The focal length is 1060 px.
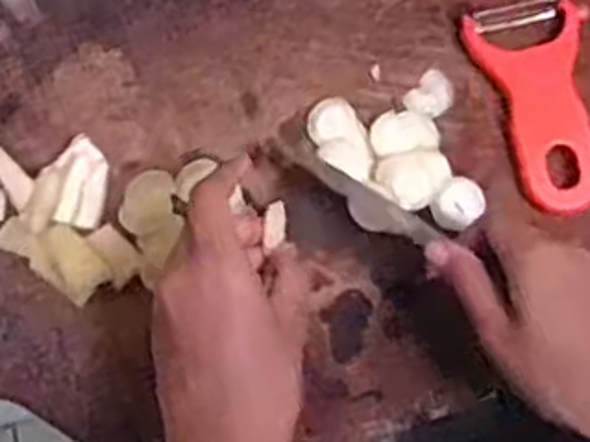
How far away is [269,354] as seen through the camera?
16.74 inches

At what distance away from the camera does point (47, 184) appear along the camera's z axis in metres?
0.529

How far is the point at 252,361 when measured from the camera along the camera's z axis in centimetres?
42.2

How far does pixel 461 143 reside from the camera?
1.786 ft

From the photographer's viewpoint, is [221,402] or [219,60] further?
[219,60]

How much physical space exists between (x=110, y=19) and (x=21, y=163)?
94 millimetres

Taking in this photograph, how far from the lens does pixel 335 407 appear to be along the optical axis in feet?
1.702

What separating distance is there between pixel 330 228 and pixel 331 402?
87 mm

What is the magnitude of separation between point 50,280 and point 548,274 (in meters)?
0.237

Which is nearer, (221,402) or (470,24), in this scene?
(221,402)

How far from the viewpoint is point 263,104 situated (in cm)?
55.0

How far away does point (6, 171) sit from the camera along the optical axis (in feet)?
1.737

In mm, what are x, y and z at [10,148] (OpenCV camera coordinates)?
(-146, -37, 540)

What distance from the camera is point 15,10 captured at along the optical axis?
566mm

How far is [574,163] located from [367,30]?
5.02 inches

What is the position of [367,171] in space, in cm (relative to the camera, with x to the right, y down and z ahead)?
(3.6, -2.5, 53.3)

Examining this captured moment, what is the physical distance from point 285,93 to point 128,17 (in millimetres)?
97

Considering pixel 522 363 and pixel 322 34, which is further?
pixel 322 34

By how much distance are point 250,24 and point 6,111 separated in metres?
0.136

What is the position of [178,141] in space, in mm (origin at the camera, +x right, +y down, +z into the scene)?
(-60, -41, 547)

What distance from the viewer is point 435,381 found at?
526 millimetres
